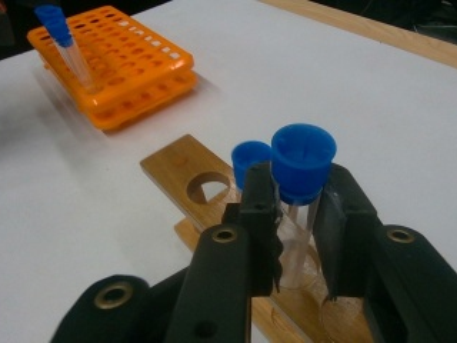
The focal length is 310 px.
Q: To focus on the blue-capped test tube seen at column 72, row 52 instead of the blue cap seen at column 303, row 153, should a photographer set the lens farther or nearer?
[A] nearer [B] farther
A: B
Q: If this photo were placed immediately to the right of another photo, would the blue-capped test tube be closer to the join than to this photo's outer edge?
[A] yes [B] no
A: A
Q: One statement says the blue cap seen at column 303, row 153 is right of the image centre; another says it is left. Which should be rejected, the second or the first?
[A] the first [B] the second
A: B
Q: To separate the blue cap seen at column 303, row 153 from the blue-capped test tube by inserting the gripper between them, on which side of the blue cap seen at column 303, row 153 does it enter in the image, left or right?
[A] right [B] left
A: B
